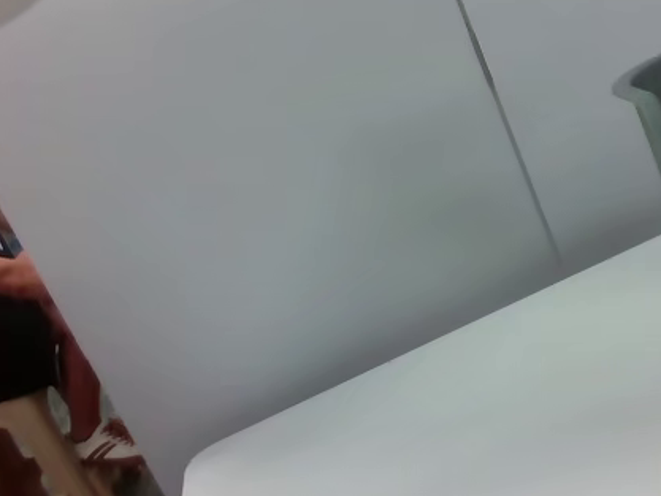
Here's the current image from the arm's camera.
**Question:** Quick one: depth of the spot at pixel (x=138, y=246) in meters? Tell me briefly.
**Answer:** Depth: 0.803 meters.

**Question:** how far away is the spot at pixel (x=233, y=488) from the camera in this shot
Give it in meters. Tell me briefly.
**Answer:** 0.707 meters.

**Question:** If you measured straight from the spot at pixel (x=319, y=371) to the spot at pixel (x=35, y=487) with a ruler, what would you get in meters? Tell me briefly.
**Answer:** approx 1.713 meters

**Question:** Is the spot at pixel (x=214, y=235) further away from the camera than the spot at pixel (x=35, y=487)? Reply YES or NO.
**Answer:** NO

